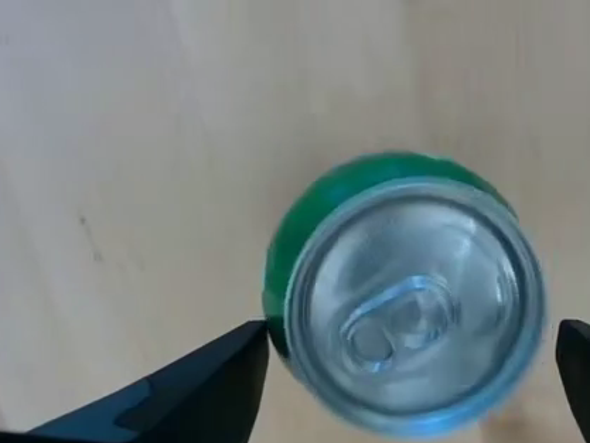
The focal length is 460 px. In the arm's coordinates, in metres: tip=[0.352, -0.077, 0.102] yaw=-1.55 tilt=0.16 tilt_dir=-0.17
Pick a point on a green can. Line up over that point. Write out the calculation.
Green can: pixel (403, 289)
Where the gripper would land: (407, 339)
Gap right in the image ≈ -0.002 m
Gap up in the image ≈ 0.015 m
Image right, in the arm's axes = (cos(yaw), sin(yaw)) = (cos(-1.55), sin(-1.55)) = (0.021, -1.000)
Image up, in the arm's axes = (-sin(yaw), cos(yaw)) = (1.000, 0.021)
Move = gap right × image right + gap up × image up = -0.002 × (0.021, -1.000) + 0.015 × (1.000, 0.021) = (0.015, 0.002) m
New position = tip + move = (0.352, -0.077) + (0.015, 0.002) = (0.367, -0.075) m
Length of the move = √(0.015² + 0.002²) = 0.015 m
Lined up before moving (within 0.02 m)? 0.015 < 0.02, so yes
